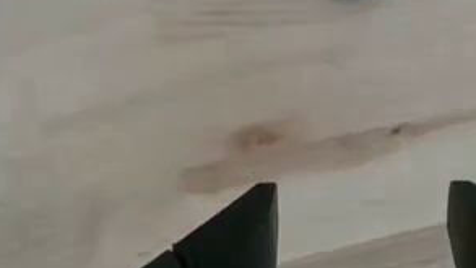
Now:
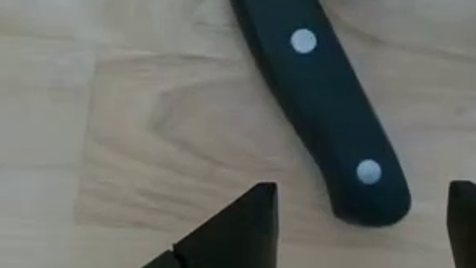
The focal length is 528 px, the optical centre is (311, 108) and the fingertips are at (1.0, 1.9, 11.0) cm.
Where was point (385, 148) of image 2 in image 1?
out of view
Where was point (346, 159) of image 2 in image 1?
out of view
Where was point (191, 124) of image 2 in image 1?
out of view
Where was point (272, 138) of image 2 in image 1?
out of view
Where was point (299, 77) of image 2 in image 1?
out of view
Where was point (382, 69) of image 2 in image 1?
out of view
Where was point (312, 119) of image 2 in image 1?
out of view
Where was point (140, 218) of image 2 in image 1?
[206, 32]
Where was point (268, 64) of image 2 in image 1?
out of view
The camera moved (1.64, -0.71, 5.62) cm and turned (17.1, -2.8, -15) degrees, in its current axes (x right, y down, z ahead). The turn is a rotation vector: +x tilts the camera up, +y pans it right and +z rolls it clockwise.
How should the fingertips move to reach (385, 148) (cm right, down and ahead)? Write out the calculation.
Match in image 1: out of view, so can't triangulate
Depth by eye ≈ 13.9 cm
Right of the camera = (x - centre x) × depth / focal length = (385 - 311) × 13.9 / 528 = 1.9 cm
Down from the camera = (y - centre y) × depth / focal length = (148 - 108) × 13.9 / 528 = 1.1 cm
Offset = (right, down, depth) - fingertips = (1.9, 1.1, 13.9) - (1.0, 1.9, 11.0) = (0.9, -0.8, 2.9) cm
Between the fingers? no
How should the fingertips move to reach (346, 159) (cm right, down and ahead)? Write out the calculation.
Match in image 1: out of view, so can't triangulate
Depth by eye ≈ 13.7 cm
Right of the camera = (x - centre x) × depth / focal length = (346 - 311) × 13.7 / 528 = 0.9 cm
Down from the camera = (y - centre y) × depth / focal length = (159 - 108) × 13.7 / 528 = 1.3 cm
Offset = (right, down, depth) - fingertips = (0.9, 1.3, 13.7) - (1.0, 1.9, 11.0) = (-0.1, -0.6, 2.7) cm
Between the fingers? no
